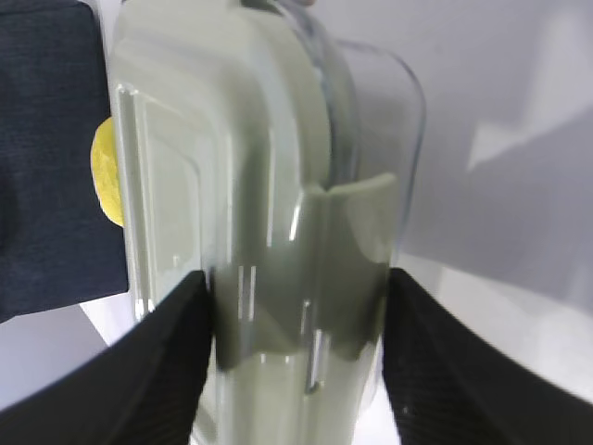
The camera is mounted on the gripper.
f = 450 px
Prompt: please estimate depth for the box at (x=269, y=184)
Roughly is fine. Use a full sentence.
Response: The camera sees the box at (x=269, y=184) at a depth of 4 inches.

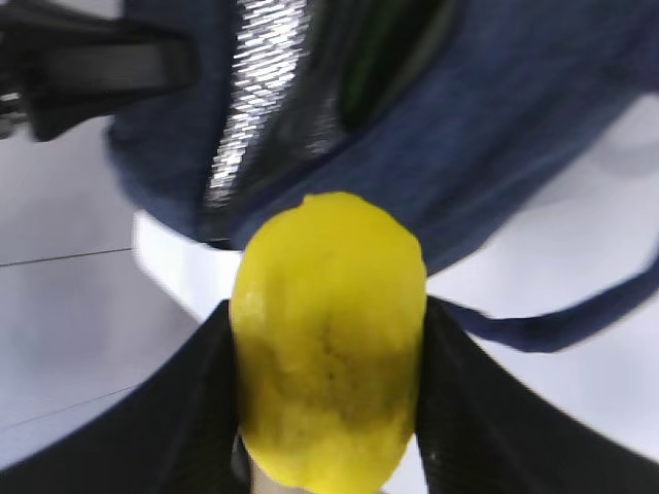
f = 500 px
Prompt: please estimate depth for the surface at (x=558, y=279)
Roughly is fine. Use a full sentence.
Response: The camera sees the surface at (x=558, y=279) at a depth of 11 inches.

